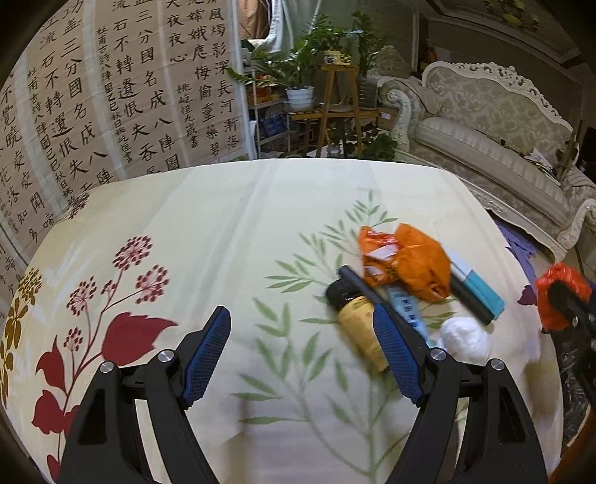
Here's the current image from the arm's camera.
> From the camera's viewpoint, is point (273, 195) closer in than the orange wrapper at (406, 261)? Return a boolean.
false
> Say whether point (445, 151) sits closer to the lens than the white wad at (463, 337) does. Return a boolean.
false
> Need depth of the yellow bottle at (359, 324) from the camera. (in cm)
13.4cm
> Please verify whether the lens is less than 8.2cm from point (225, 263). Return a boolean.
false
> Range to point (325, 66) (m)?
0.905m
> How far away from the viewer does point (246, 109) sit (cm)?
93.5cm
